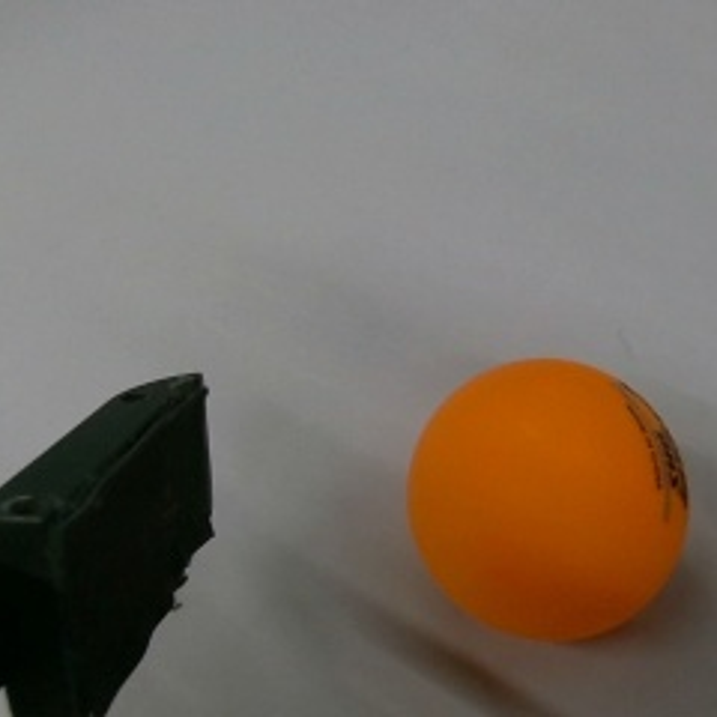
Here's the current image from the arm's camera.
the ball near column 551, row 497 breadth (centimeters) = 3.9
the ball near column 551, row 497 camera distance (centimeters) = 8.4
